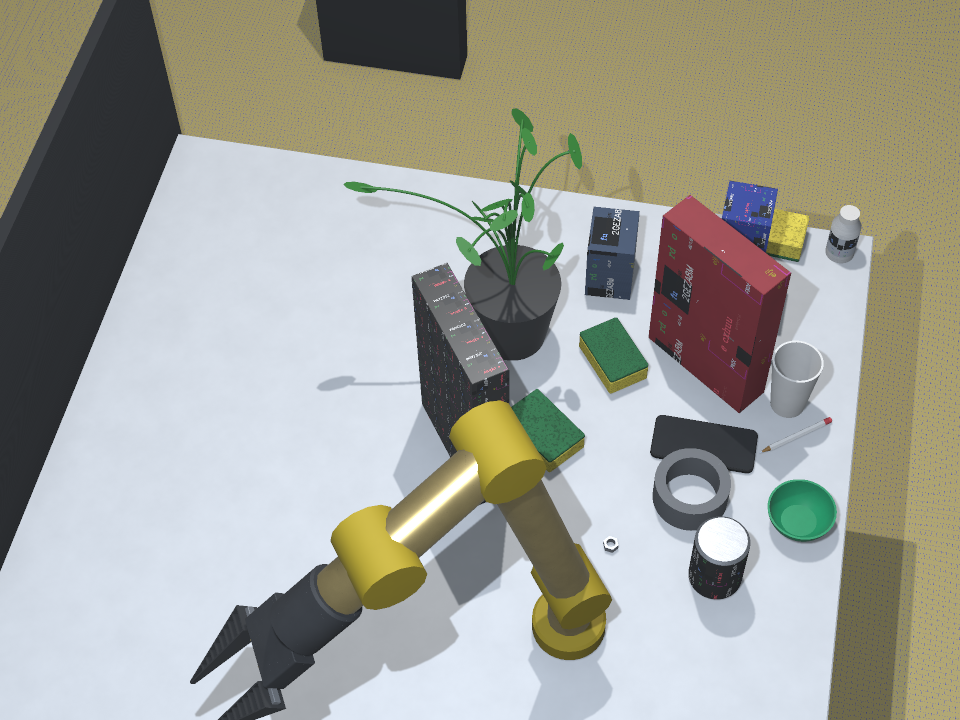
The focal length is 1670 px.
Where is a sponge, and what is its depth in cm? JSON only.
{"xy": [613, 355], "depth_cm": 248.7}
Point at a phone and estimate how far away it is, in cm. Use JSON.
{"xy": [707, 439], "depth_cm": 243.6}
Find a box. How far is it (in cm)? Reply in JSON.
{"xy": [611, 253], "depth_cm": 249.9}
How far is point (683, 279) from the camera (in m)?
2.36
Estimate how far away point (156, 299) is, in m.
2.60
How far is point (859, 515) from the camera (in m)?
3.28
